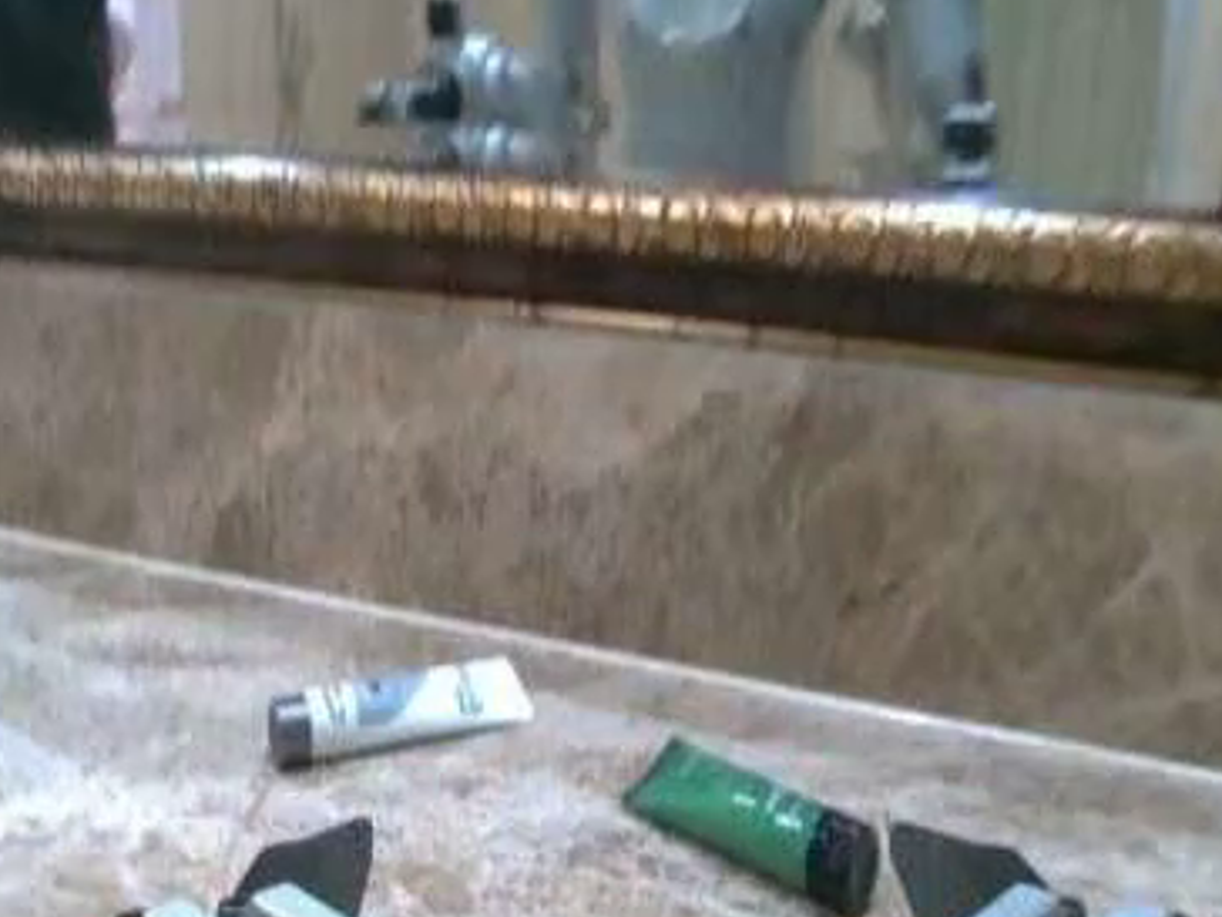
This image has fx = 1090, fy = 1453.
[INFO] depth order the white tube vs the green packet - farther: the white tube
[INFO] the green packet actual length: 4 inches
